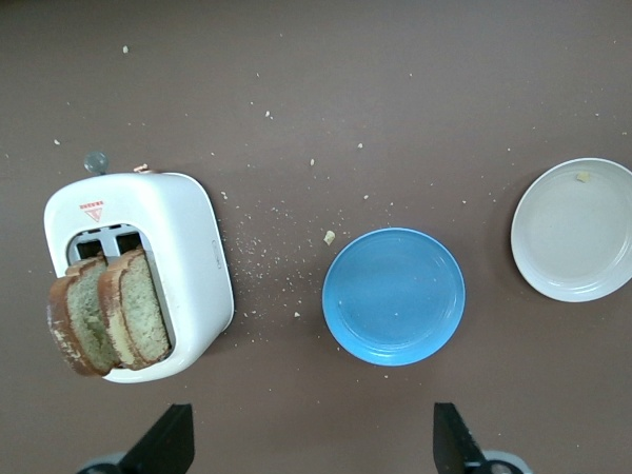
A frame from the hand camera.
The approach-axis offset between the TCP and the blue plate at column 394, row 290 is 41.9 centimeters.
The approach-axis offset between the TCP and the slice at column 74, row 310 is 20.0 centimeters.
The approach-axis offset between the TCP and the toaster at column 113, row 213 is 25.0 centimeters.
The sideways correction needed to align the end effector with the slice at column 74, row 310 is 22.9 centimeters to the left.
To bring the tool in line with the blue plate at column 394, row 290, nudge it right.
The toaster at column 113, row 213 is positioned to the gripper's left.
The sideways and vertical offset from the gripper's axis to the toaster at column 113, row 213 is 21.8 centimeters to the left and 8.5 centimeters up.
